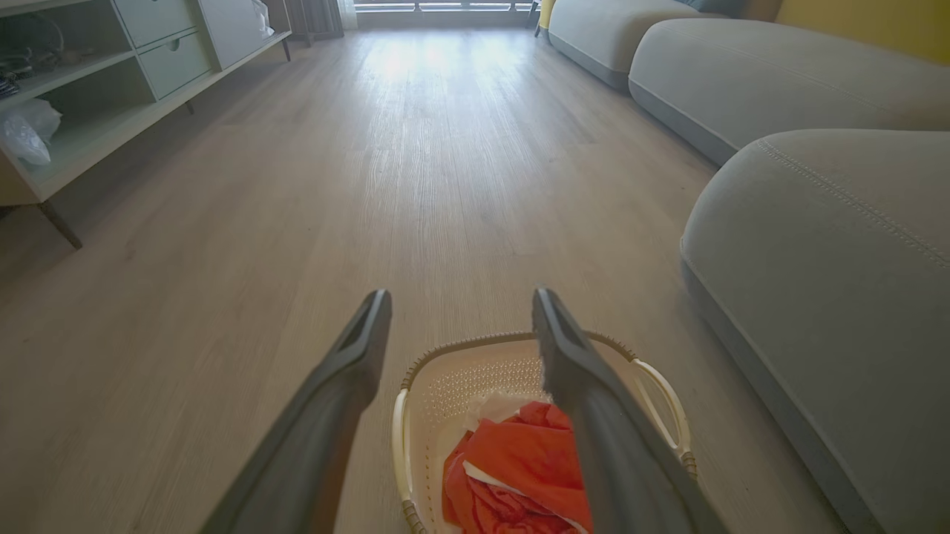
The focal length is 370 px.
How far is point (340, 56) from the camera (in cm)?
232.0
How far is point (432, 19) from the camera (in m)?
3.10
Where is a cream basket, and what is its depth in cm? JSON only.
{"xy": [453, 386], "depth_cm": 49.4}
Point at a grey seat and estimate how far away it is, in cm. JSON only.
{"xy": [830, 260], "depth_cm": 39.9}
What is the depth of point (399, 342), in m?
0.65
